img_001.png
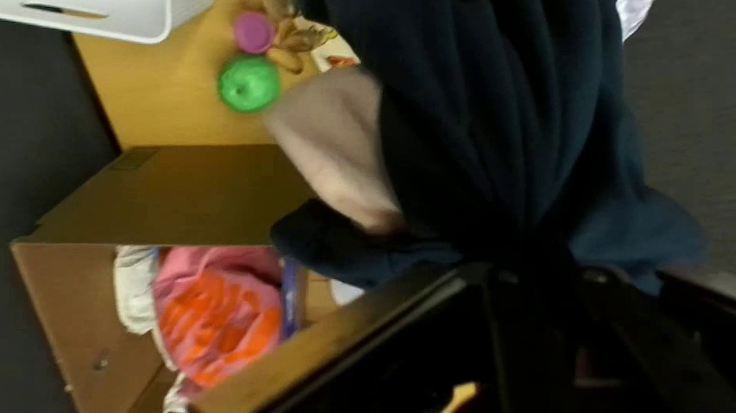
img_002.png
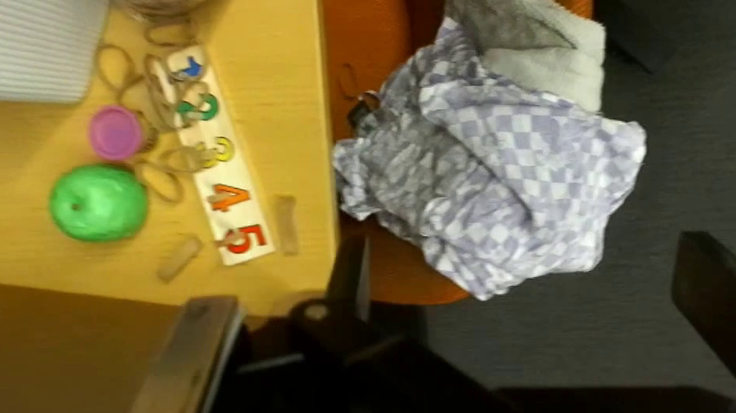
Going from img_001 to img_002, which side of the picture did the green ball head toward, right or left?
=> left
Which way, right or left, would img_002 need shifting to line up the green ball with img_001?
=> right
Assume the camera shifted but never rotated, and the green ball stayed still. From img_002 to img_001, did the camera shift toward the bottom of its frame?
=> yes
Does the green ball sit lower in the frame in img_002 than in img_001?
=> yes
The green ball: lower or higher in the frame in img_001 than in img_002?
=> higher
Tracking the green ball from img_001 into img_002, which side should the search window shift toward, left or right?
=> left
